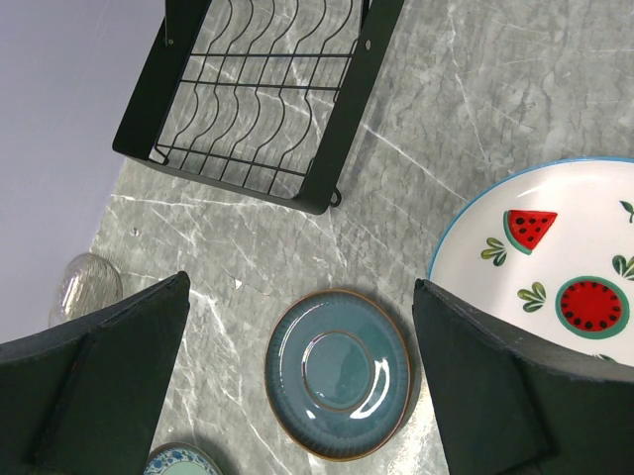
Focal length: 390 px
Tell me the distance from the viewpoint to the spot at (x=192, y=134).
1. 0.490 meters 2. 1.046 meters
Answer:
1
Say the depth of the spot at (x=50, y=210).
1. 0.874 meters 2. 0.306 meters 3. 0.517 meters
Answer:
3
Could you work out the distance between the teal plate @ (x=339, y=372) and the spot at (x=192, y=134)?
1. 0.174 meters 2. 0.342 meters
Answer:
2
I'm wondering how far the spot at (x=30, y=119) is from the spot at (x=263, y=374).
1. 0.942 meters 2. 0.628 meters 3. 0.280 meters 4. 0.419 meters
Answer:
4
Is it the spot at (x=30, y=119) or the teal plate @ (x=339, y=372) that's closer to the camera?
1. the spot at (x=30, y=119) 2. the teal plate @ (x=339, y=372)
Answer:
2
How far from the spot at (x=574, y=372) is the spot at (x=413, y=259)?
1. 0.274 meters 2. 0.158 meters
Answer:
1
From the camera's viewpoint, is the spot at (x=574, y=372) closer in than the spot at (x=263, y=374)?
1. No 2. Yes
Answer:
2
